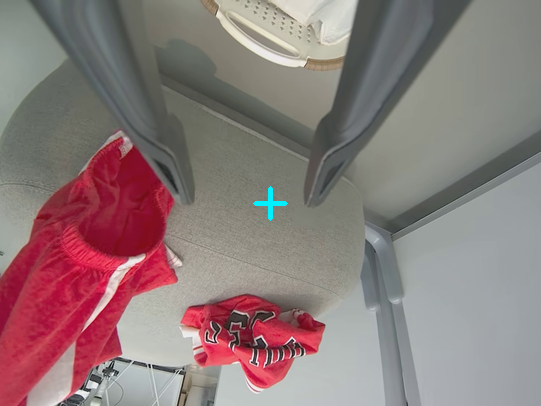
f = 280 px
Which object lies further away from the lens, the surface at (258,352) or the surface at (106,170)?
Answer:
the surface at (258,352)
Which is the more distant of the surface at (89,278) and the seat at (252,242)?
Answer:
the seat at (252,242)
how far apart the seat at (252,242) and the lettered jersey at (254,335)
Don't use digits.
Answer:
twelve centimetres
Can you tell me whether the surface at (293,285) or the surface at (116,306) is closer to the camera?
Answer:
the surface at (116,306)
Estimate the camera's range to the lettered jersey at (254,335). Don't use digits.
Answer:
thirty-five centimetres
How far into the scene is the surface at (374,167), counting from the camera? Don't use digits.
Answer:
fifty-nine centimetres
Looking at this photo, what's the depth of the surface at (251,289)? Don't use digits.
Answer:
thirty-seven centimetres
